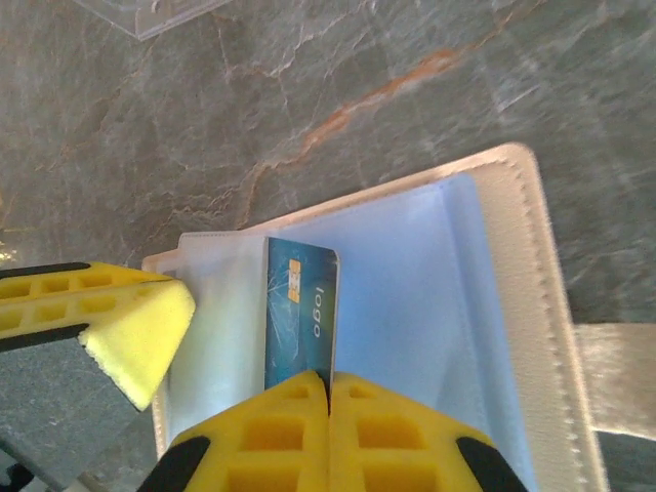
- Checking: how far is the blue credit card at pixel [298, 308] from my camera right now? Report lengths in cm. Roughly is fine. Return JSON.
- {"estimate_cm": 11}
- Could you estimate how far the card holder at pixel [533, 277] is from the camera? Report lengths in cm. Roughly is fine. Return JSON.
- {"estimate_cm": 9}
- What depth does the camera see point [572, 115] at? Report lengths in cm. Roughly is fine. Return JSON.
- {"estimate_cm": 9}
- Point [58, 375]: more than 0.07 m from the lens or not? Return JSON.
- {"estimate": true}
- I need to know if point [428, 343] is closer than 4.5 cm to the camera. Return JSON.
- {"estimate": false}
